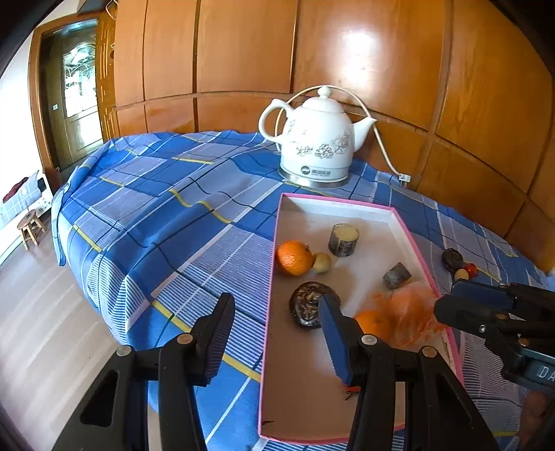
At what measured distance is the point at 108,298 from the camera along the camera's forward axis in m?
0.189

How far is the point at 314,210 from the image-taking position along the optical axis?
32.4cm

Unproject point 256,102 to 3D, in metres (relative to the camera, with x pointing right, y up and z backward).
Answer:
(-0.058, 0.424, -0.547)

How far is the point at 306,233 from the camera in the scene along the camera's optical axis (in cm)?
28.8

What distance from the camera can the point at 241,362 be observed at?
0.163m

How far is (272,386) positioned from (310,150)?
359 mm

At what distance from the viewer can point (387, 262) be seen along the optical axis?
25.8cm

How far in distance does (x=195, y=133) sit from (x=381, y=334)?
0.775 metres

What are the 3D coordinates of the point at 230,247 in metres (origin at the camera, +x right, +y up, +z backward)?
(-0.057, -0.007, -0.265)

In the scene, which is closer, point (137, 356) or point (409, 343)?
point (137, 356)

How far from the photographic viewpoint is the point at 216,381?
0.489 ft

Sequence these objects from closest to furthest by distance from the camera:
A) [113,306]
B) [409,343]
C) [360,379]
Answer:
1. [360,379]
2. [409,343]
3. [113,306]

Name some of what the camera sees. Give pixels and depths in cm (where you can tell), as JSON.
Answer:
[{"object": "pink-rimmed tray", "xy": [274, 278]}, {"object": "orange", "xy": [372, 324], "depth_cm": 15.4}]

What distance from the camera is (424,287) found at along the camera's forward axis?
16.2 cm

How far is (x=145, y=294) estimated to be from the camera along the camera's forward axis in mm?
192

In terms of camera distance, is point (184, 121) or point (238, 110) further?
point (184, 121)

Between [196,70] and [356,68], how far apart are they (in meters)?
0.537

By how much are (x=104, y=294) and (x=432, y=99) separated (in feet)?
2.388
